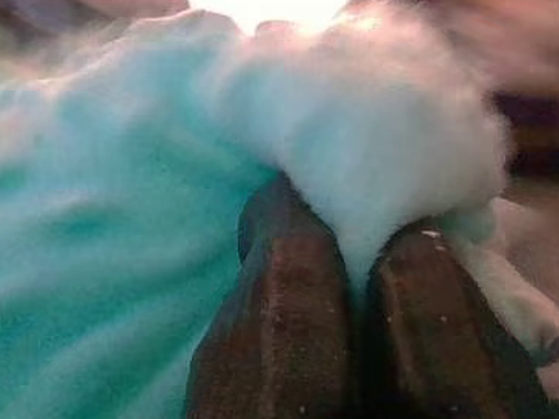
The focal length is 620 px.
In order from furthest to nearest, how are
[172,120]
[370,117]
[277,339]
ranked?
[172,120] → [370,117] → [277,339]

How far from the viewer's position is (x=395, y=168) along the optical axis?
79 millimetres

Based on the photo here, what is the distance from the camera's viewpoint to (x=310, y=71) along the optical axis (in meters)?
0.090

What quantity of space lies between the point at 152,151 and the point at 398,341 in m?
0.060

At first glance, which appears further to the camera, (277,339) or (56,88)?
(56,88)

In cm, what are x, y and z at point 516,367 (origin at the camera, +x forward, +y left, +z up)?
(6.3, -2.4, -1.6)

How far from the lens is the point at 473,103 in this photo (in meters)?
0.096

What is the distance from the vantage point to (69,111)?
0.115 metres

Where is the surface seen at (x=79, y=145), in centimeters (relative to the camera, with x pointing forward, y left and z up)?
(11.0, 3.6, 1.1)

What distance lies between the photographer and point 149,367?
9.2 centimetres

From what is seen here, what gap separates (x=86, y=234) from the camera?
0.101 meters

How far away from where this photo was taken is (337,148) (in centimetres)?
8.1

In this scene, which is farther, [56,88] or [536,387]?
[56,88]

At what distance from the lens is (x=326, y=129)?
8.3cm

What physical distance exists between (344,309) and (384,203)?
0.016m

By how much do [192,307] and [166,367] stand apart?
0.010 meters

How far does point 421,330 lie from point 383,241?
1.4 cm

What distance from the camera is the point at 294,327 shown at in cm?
6.3

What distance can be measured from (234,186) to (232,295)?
0.120 ft

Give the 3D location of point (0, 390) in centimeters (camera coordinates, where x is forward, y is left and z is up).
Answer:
(8.9, 3.9, -2.5)

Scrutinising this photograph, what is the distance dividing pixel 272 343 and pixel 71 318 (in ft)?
0.146

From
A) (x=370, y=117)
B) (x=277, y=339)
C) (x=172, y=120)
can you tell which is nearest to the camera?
(x=277, y=339)
